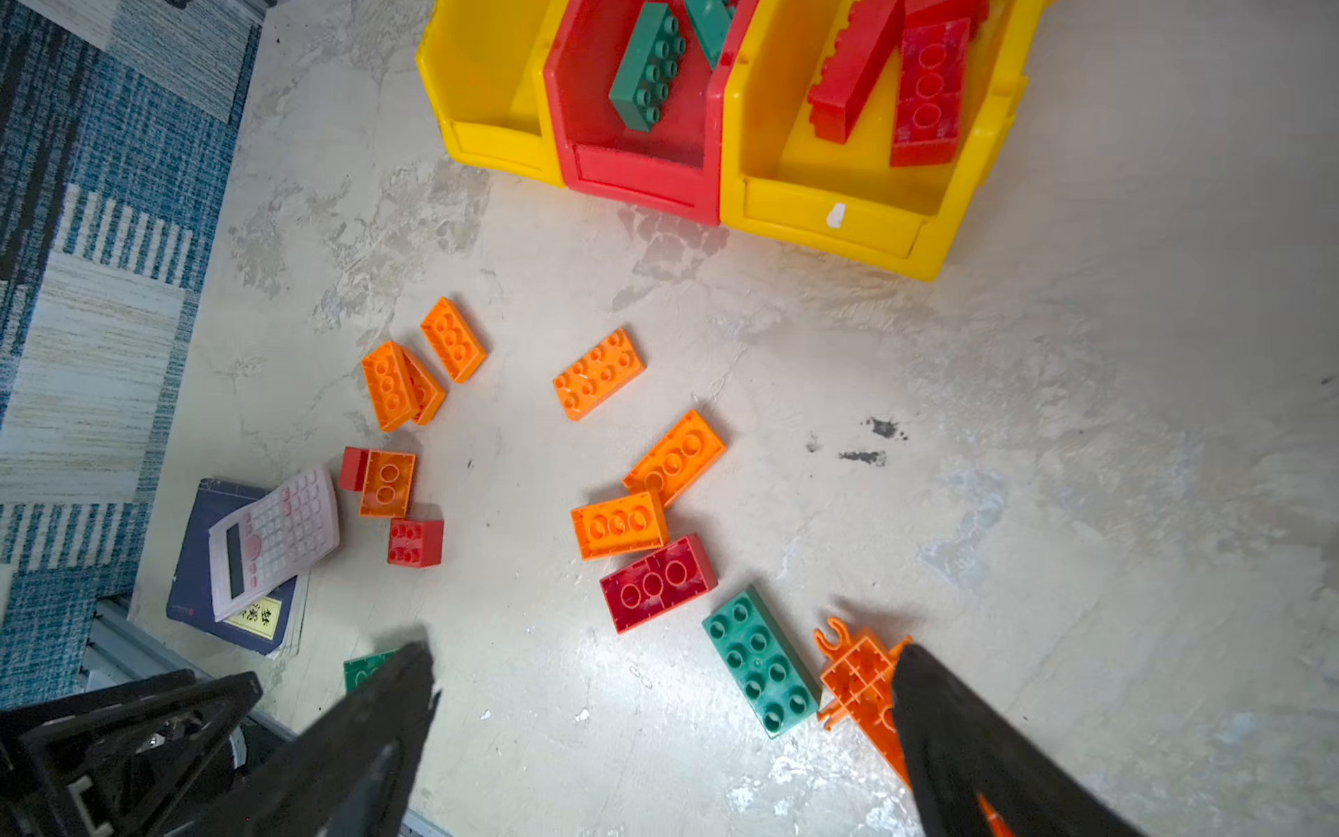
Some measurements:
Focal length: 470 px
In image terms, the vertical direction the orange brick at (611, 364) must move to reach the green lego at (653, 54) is up.
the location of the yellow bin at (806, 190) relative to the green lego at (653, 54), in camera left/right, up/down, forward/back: 81 mm to the right, 113 mm down and 66 mm back
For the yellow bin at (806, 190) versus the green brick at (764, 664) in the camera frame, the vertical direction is up.
